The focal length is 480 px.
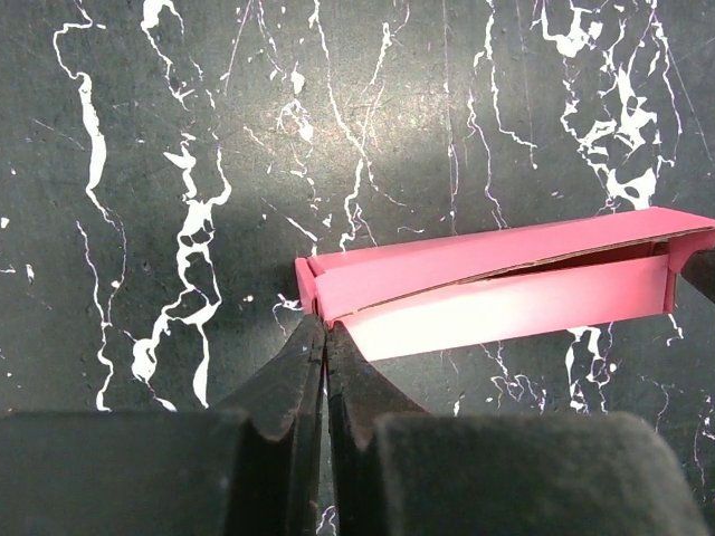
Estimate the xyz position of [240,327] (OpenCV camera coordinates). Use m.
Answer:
(-0.056, 0.029, 0.228)

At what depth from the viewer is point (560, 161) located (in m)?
0.244

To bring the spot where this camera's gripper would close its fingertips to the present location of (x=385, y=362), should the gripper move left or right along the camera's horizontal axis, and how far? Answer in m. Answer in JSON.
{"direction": "right", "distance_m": 0.024}

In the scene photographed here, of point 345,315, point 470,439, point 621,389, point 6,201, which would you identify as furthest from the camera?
point 621,389

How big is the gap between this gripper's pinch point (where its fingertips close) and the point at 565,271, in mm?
81

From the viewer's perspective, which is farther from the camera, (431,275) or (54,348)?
(54,348)

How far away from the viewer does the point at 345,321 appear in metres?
0.149

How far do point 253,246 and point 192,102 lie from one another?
2.70 inches

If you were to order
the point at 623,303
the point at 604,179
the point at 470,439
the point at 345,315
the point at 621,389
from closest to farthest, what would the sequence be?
the point at 470,439, the point at 345,315, the point at 623,303, the point at 604,179, the point at 621,389

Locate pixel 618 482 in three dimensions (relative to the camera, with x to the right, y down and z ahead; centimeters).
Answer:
(1.6, 1.4, 3.1)

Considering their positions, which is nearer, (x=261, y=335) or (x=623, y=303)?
(x=623, y=303)

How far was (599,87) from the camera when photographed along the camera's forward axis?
0.242 m

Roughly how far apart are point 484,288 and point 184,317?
5.48 inches

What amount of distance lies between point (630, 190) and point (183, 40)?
22.8 centimetres

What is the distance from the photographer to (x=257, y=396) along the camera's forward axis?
84mm

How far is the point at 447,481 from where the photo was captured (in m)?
0.031

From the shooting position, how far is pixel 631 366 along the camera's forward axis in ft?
0.891

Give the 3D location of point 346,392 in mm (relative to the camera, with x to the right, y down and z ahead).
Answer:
(-2, 23, 88)

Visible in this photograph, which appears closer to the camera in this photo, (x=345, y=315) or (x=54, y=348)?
(x=345, y=315)

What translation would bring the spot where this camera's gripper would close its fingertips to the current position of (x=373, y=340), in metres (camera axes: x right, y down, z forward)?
(0.015, 0.004, 0.005)

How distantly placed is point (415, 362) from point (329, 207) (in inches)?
3.54

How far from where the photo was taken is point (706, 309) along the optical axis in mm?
274

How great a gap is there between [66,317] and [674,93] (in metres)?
0.315

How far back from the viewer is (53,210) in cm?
20.5

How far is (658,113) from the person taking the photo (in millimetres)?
250

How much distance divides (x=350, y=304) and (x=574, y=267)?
83 millimetres

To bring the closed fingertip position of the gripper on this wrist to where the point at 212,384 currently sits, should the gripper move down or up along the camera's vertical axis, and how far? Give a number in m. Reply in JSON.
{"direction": "down", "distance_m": 0.037}
